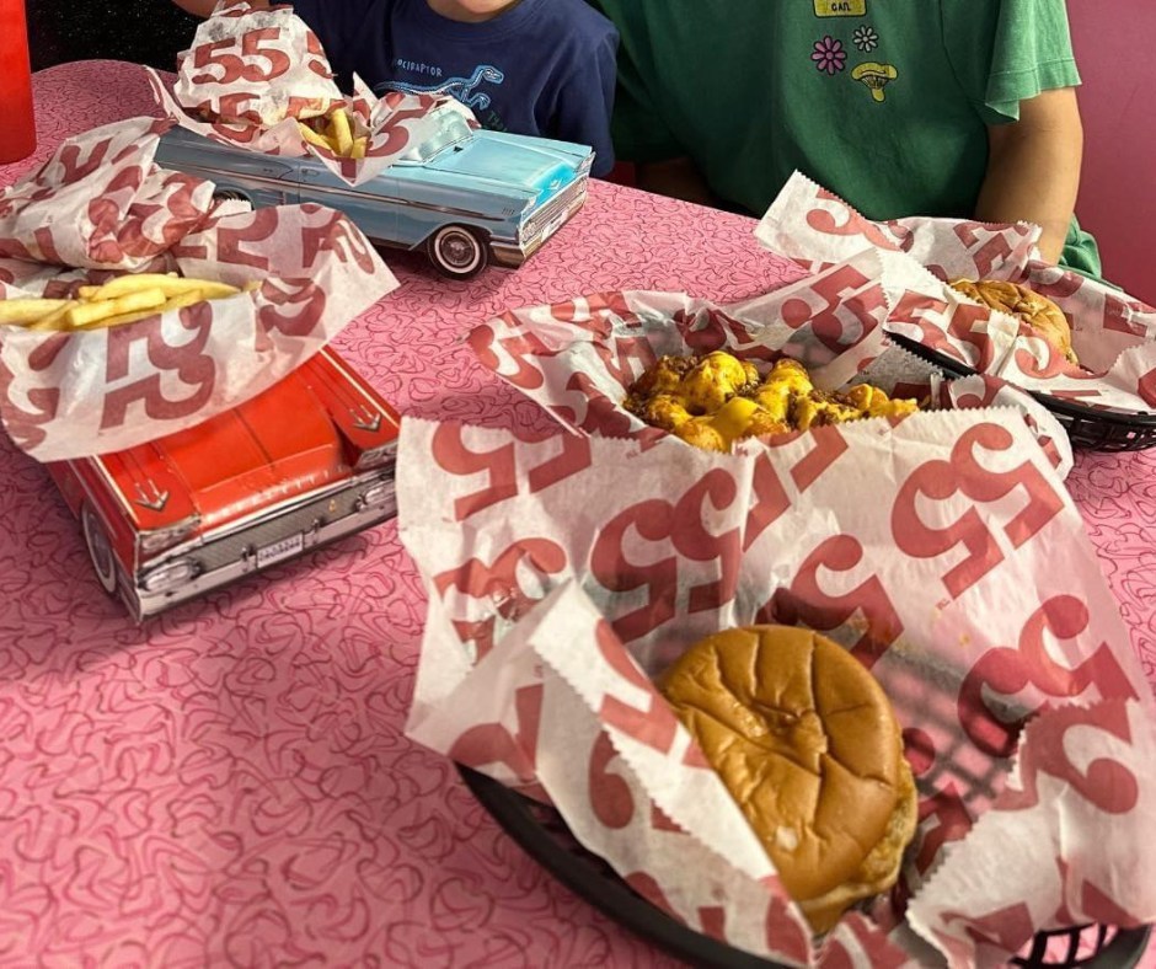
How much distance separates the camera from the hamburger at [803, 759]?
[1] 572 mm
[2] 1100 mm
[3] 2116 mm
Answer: 1
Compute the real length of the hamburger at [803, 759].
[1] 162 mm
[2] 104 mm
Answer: 2
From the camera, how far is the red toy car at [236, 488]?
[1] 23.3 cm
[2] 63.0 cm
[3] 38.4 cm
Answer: 2
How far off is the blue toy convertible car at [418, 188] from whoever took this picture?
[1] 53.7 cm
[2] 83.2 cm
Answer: 2
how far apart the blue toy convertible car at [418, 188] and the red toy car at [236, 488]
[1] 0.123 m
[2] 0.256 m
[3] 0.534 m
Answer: 2
